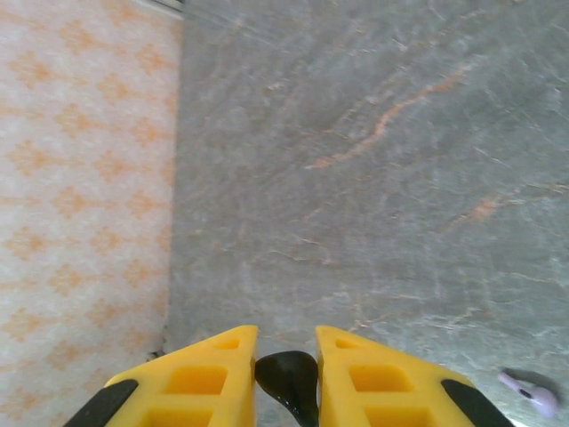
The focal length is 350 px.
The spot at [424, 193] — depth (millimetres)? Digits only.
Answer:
277
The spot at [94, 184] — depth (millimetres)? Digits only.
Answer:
640
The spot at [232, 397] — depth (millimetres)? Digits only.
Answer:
59
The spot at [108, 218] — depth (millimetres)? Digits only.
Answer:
661
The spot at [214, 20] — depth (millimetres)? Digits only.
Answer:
542
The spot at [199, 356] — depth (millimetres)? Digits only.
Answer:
73
